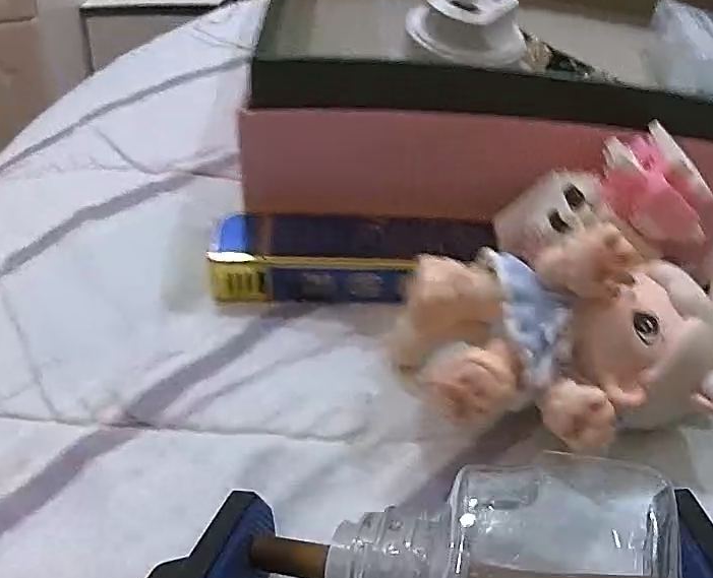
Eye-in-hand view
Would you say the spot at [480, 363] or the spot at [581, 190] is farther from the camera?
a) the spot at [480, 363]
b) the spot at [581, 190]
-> b
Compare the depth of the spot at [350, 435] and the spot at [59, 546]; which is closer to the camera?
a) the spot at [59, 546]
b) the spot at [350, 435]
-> a
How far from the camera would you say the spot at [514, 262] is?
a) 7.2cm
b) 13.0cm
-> b
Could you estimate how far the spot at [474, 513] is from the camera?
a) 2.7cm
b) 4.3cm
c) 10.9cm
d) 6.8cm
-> c
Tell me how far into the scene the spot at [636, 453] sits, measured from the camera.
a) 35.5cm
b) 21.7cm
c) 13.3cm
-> c
